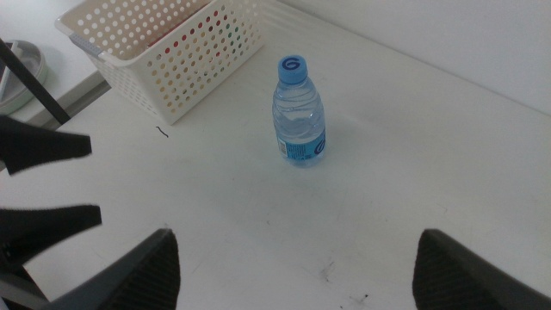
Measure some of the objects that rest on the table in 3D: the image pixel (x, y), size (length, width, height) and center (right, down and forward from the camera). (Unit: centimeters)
blue plastic water bottle: [297, 107], [6.0, 3.6, 16.5], [2.9, -3.9, 47.2] cm

